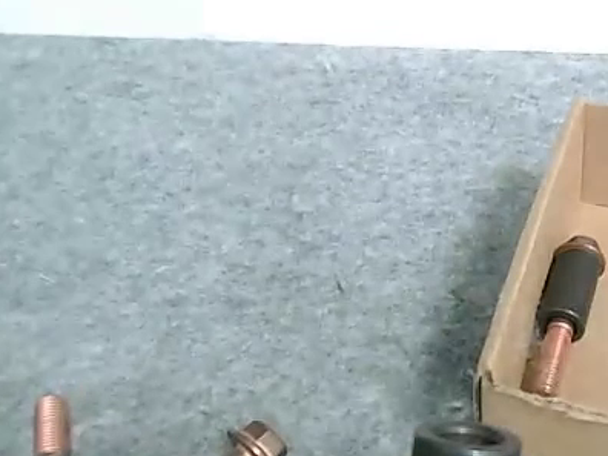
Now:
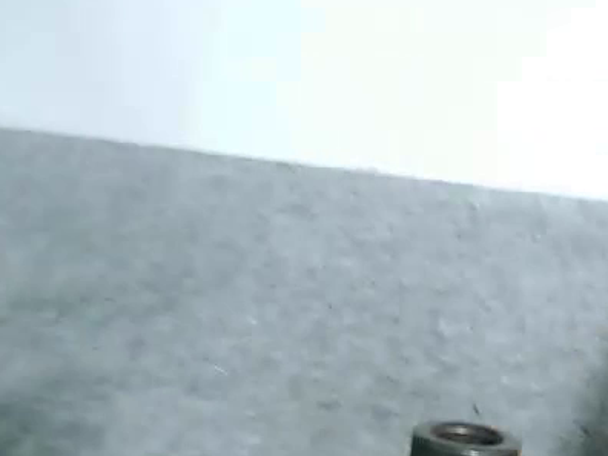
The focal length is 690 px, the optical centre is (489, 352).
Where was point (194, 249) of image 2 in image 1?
[5, 148]
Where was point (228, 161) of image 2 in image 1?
[37, 45]
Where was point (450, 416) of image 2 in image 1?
[312, 298]
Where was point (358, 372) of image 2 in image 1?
[206, 262]
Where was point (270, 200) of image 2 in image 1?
[90, 83]
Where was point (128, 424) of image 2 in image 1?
out of view
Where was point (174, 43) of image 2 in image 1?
out of view
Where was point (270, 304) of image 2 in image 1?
[100, 200]
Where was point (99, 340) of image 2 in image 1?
out of view
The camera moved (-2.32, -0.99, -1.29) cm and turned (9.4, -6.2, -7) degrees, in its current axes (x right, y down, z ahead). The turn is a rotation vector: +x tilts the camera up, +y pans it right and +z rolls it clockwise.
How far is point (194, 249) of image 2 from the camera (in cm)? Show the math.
Same point in image 1: (5, 148)
Lens distortion: small
Corrected for the turn = (5, 148) rotated by (-9.4, 6.2, 7) degrees = (143, 228)
Parallax in x = 143 - 194 = -51 px
Pixels from centre = 143 - 489 = -346 px
Depth = (focal length * move right - pixels from centre * move ahead) / parallax = (690 * (-2.32) - (-346) * (-1.29)) / (-51) = (-1600.8 - 446.34) / (-51) = -2047.14 / (-51) = 40.1 cm
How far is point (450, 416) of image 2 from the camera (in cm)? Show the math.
Same point in image 1: (312, 298)
Lens distortion: small
Corrected for the turn = (312, 298) rotated by (-9.4, 6.2, 7) degrees = (391, 395)
Parallax in x = 391 - 450 = -59 px
Pixels from centre = 391 - 489 = -98 px
Depth = (focal length * move right - pixels from centre * move ahead) / parallax = (690 * (-2.32) - (-98) * (-1.29)) / (-59) = (-1600.8 - 126.42) / (-59) = -1727.22 / (-59) = 29.3 cm
